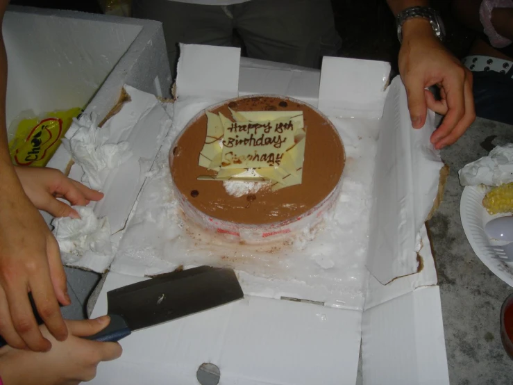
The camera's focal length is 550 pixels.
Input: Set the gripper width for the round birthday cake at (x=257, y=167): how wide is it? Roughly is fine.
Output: Probably around 23 cm.
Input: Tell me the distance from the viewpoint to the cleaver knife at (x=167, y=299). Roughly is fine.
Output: Roughly 66 cm from the viewpoint.
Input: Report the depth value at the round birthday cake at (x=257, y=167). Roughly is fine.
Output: I'd say 71 cm.
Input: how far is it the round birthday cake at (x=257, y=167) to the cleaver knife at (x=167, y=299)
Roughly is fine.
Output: roughly 20 cm
